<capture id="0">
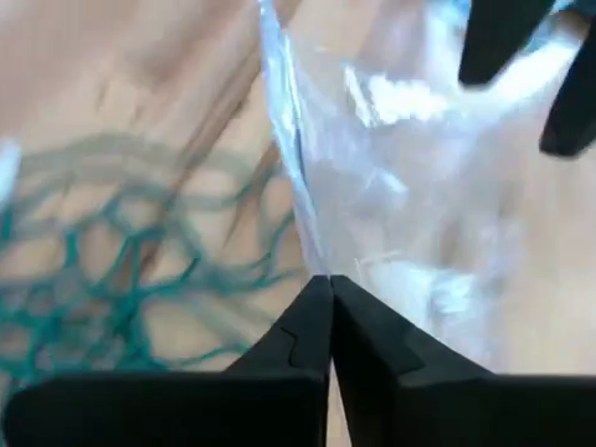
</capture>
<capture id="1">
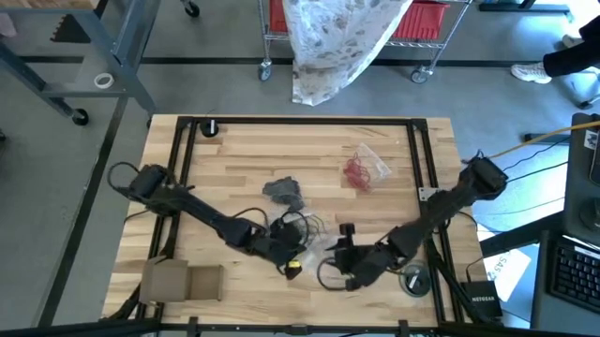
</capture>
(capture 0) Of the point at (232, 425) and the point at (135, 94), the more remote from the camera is the point at (135, 94).
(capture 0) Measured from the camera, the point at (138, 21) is 9.4 in away.
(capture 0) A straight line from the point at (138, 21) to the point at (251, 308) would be 7.3 in long.
